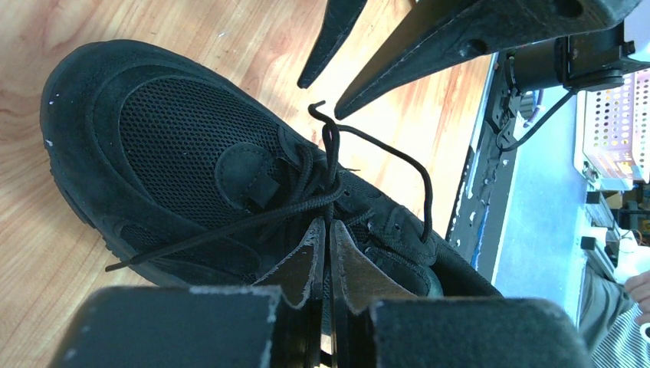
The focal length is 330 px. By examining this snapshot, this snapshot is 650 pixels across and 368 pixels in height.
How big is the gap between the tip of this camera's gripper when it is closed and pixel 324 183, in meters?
0.019

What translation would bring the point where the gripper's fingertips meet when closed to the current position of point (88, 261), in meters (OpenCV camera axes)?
(-0.118, 0.019, 0.013)

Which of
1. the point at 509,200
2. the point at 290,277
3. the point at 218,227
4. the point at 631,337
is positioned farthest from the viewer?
the point at 631,337

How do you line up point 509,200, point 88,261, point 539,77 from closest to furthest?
point 88,261 < point 539,77 < point 509,200

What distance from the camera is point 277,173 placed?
0.154 metres

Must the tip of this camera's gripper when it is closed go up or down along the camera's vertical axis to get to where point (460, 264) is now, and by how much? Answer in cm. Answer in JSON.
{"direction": "down", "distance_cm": 3.3}

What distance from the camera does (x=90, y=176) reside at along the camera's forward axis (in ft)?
0.397

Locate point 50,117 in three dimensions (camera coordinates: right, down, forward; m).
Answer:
(-0.097, -0.024, 0.114)

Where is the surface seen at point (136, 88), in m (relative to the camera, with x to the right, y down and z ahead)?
(-0.072, -0.037, 0.122)

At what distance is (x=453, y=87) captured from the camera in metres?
0.382

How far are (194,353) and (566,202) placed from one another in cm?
78.4

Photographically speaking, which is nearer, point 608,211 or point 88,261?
point 88,261

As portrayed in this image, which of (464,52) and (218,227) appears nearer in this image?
(464,52)

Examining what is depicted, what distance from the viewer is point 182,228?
0.439 ft

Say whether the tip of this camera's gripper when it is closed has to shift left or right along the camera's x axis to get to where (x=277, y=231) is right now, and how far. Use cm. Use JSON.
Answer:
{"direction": "left", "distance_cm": 2.2}

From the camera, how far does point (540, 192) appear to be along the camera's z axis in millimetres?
558

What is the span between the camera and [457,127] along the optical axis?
38.8cm

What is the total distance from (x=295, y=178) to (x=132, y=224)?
69 millimetres

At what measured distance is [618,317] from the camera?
792 millimetres

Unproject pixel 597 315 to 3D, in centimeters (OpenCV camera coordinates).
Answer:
(63.2, 30.4, 77.6)

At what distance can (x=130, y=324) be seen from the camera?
3.2cm

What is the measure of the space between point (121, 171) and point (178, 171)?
0.019 m

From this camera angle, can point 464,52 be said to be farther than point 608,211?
No

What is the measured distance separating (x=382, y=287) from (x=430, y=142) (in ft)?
0.978

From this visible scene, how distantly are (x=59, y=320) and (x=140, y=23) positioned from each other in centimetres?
15.5

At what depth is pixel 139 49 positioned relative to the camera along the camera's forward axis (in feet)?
0.415

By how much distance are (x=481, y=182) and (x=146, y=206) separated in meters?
0.397
